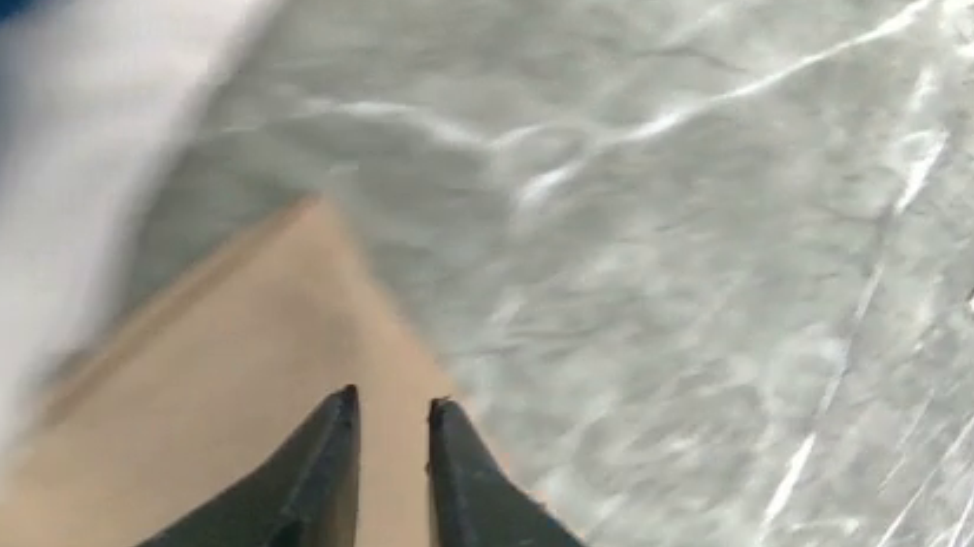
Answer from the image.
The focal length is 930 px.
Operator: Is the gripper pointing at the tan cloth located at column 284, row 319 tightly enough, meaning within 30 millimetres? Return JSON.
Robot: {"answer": false}
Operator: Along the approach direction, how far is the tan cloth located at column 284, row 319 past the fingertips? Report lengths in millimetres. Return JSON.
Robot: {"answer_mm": 60}
